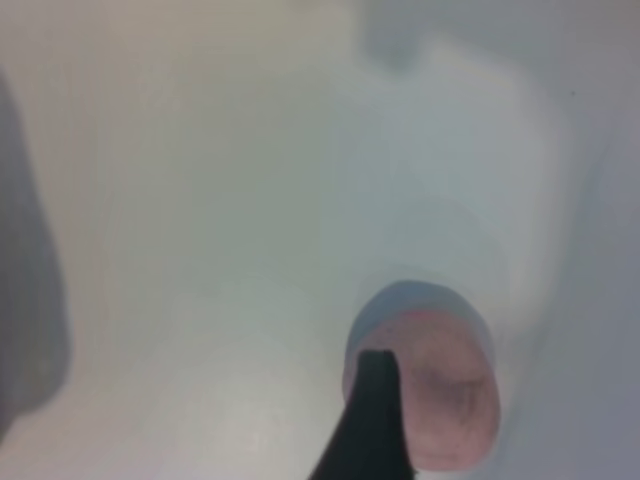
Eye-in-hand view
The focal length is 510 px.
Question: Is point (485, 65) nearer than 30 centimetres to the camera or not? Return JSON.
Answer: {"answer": true}

